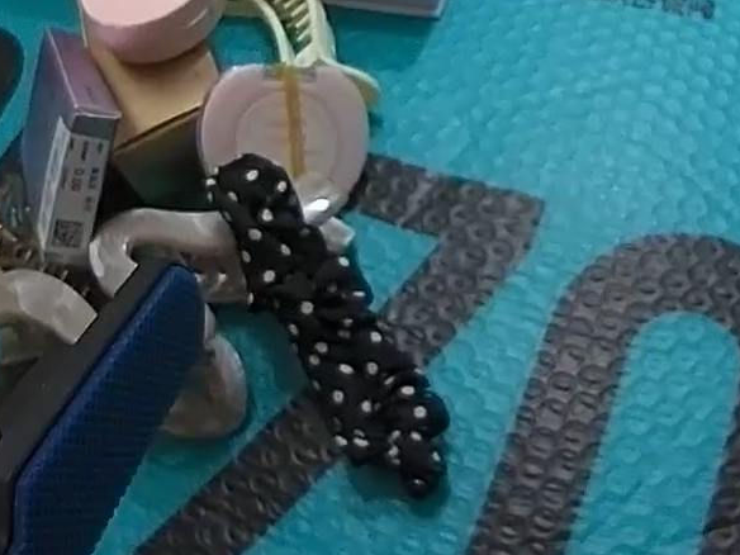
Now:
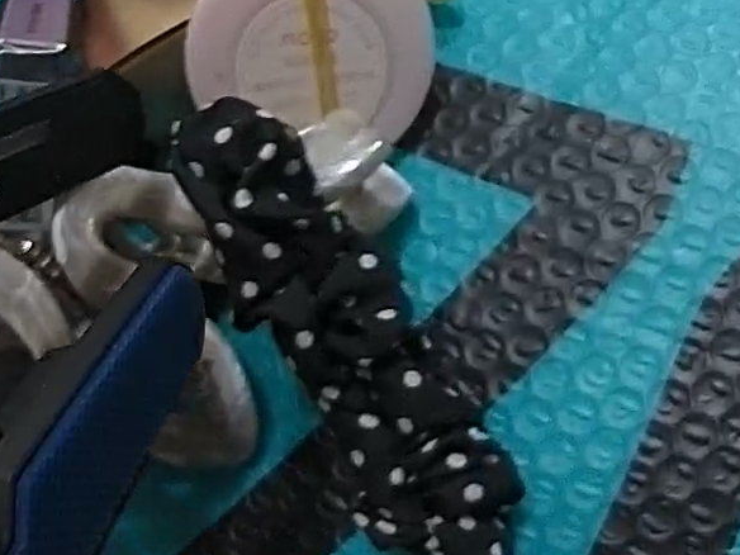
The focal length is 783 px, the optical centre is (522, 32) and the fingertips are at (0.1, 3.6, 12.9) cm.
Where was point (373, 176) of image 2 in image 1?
[328, 221]
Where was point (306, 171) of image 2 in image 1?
[297, 206]
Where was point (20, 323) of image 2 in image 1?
[60, 324]
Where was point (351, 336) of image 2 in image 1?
[336, 307]
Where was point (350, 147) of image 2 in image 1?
[317, 196]
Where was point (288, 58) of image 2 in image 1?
[270, 138]
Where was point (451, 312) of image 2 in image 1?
[386, 314]
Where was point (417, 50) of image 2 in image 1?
[357, 137]
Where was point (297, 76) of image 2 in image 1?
[276, 151]
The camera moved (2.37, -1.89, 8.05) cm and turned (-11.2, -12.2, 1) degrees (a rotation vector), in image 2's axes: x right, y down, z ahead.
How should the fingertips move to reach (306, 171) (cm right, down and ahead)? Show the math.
Match in image 1: (297, 206)
Lens distortion: small
With the camera's turn undone = (297, 206) rotated by (11.2, 12.2, -1) degrees = (475, 49)
Parallax in x = 475 - 306 = 169 px
Pixels from centre = 475 - 522 = -47 px
Depth = (focal length × move right - pixels from centre × move ahead) / parallax = (783 × 2.37 - (-47) × 8.05) / 169 = (1855.71 - (-378.35)) / 169 = 2234.06 / 169 = 13.2 cm
Right of the camera ≈ -3.8 cm
Down from the camera ≈ 2.5 cm
Offset = (right, down, depth) - fingertips = (-3.8, 2.5, 13.2) - (0.1, 3.6, 12.9) = (-3.9, -1.1, 0.3) cm
Is that point where the fingertips would close? maybe
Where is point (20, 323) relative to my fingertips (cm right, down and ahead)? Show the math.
Match in image 1: (60, 324)
Lens distortion: noticeable, but triangulation still works here
With the camera's turn undone = (60, 324) rotated by (11.2, 12.2, -1) degrees = (282, 147)
Parallax in x = 282 - 20 = 262 px
Pixels from centre = 282 - 522 = -240 px
Depth = (focal length × move right - pixels from centre × move ahead) / parallax = (783 × 2.37 - (-240) × 8.05) / 262 = (1855.71 - (-1932)) / 262 = 3787.71 / 262 = 14.5 cm
Right of the camera ≈ -11.6 cm
Down from the camera ≈ 6.8 cm
Offset = (right, down, depth) - fingertips = (-11.6, 6.8, 14.5) - (0.1, 3.6, 12.9) = (-11.7, 3.2, 1.6) cm
Is that point where the fingertips would close? no
